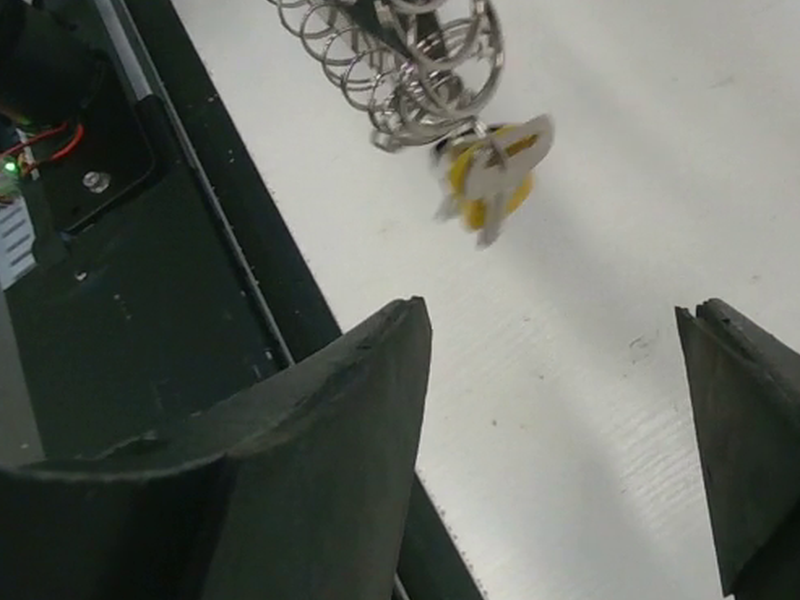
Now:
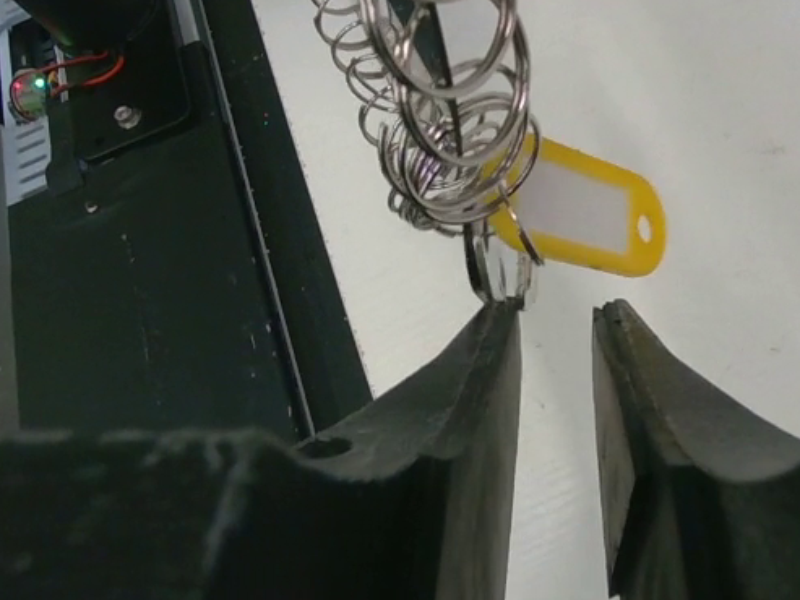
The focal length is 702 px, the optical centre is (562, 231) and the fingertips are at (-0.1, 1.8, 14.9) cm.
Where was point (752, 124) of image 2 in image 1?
[698, 60]
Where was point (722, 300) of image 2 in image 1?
[698, 238]
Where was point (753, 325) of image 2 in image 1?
[732, 256]
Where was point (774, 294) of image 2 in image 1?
[747, 222]
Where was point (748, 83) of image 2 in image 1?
[688, 21]
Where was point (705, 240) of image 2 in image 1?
[672, 181]
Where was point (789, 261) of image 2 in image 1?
[756, 188]
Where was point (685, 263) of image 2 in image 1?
[655, 207]
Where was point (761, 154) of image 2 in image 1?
[715, 88]
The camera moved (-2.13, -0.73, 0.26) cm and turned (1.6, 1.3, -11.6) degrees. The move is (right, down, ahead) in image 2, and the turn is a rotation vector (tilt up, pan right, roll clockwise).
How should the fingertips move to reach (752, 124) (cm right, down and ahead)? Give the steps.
In image 1: (698, 60)
Lens distortion: small
Without the rotation = (698, 60) rotated by (-1.6, -1.3, 11.6) degrees = (710, 110)
Shift in x = 710 - 752 = -42 px
Pixels from centre = 710 - 562 = 148 px
Depth = (focal length × move right - pixels from centre × move ahead) / shift = (702 × (-2.13) - 148 × 0.26) / (-42) = (-1495.26 - 38.48) / (-42) = -1533.74 / (-42) = 36.5 cm
Right of the camera = (x - centre x) × depth / focal length = (752 - 562) × 36.5 / 702 = 9.9 cm
Down from the camera = (y - centre y) × depth / focal length = (124 - 231) × 36.5 / 702 = -5.6 cm
Offset = (right, down, depth) - fingertips = (9.9, -5.6, 36.5) - (-0.1, 1.8, 14.9) = (10.0, -7.4, 21.6) cm
Between the fingers? no
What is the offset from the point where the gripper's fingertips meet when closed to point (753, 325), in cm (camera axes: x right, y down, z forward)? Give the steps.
In image 1: (732, 256)
Lens distortion: small
Without the rotation = (732, 256) rotated by (-1.6, -1.3, 11.6) degrees = (705, 307)
Shift in x = 705 - 753 = -48 px
Pixels from centre = 705 - 562 = 143 px
Depth = (focal length × move right - pixels from centre × move ahead) / shift = (702 × (-2.13) - 143 × 0.26) / (-48) = (-1495.26 - 37.18) / (-48) = -1532.44 / (-48) = 31.9 cm
Right of the camera = (x - centre x) × depth / focal length = (753 - 562) × 31.9 / 702 = 8.7 cm
Down from the camera = (y - centre y) × depth / focal length = (325 - 231) × 31.9 / 702 = 4.3 cm
Offset = (right, down, depth) - fingertips = (8.7, 4.3, 31.9) - (-0.1, 1.8, 14.9) = (8.8, 2.5, 17.0) cm
Between the fingers? no
